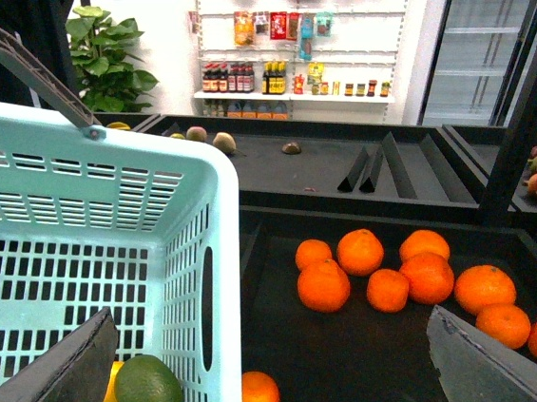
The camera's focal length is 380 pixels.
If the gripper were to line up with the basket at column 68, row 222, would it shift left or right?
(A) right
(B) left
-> B
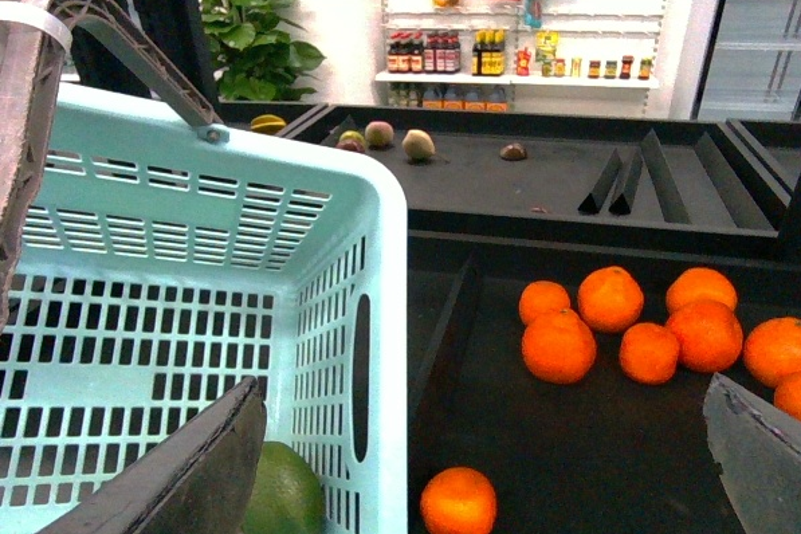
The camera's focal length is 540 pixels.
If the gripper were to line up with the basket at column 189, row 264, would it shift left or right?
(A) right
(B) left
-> B
